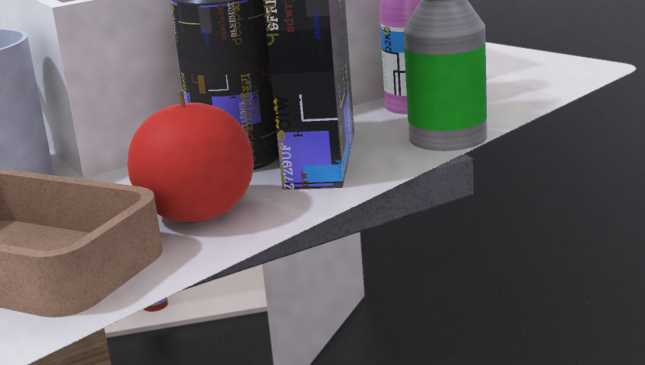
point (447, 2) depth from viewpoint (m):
0.667
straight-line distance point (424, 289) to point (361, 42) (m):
1.475
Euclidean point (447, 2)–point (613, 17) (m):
3.851
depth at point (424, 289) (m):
2.211
